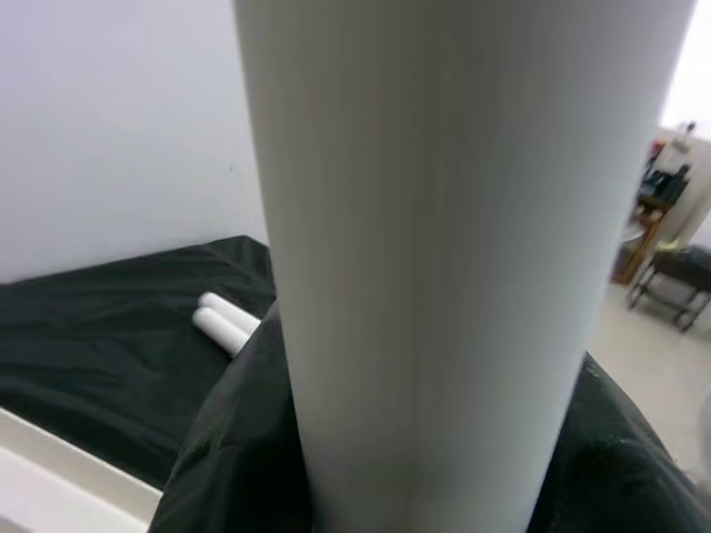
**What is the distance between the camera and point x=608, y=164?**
~52 mm

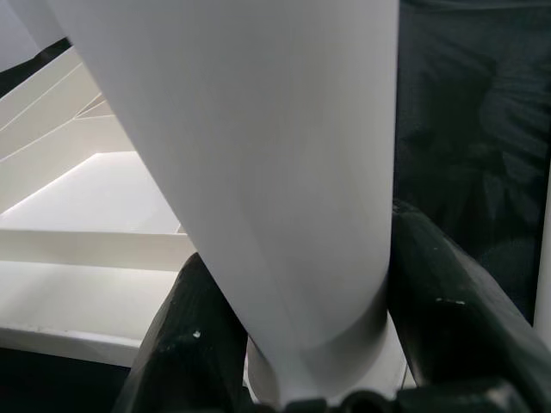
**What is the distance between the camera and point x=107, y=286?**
~199 mm

